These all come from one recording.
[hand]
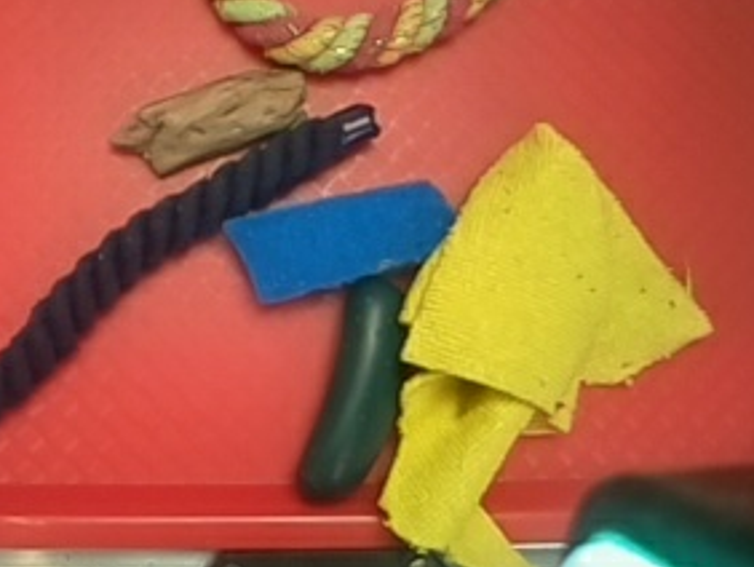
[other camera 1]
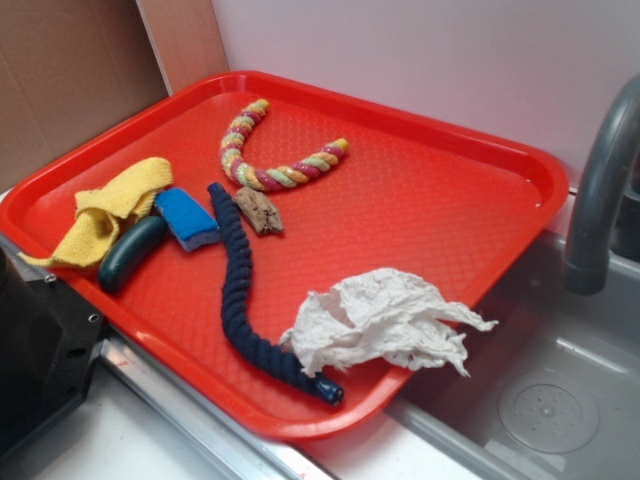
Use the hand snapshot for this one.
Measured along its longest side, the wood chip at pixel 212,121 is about 6.4 cm.
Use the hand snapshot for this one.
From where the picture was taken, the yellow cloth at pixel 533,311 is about 26.2 cm away.
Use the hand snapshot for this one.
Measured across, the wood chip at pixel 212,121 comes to 2.3 cm.
